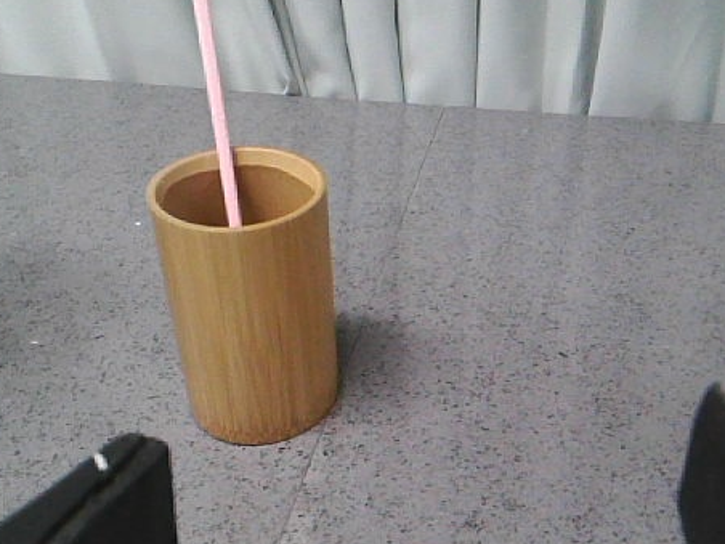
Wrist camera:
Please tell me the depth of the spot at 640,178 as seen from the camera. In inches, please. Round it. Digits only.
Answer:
25
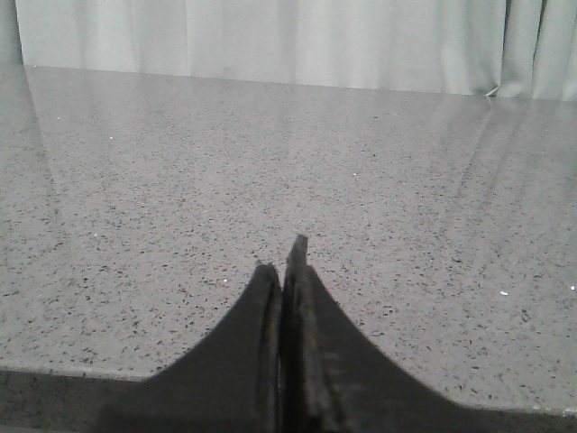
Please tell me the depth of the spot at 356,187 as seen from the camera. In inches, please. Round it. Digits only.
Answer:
15
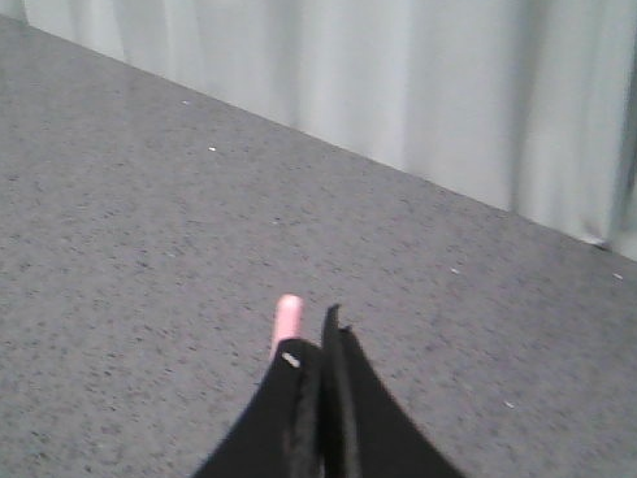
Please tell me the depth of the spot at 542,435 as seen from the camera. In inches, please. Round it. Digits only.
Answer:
17
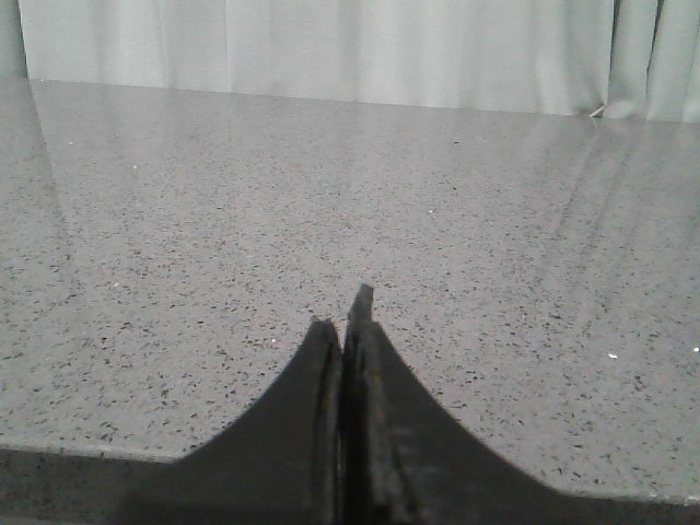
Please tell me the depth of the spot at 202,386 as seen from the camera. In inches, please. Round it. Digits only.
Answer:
9
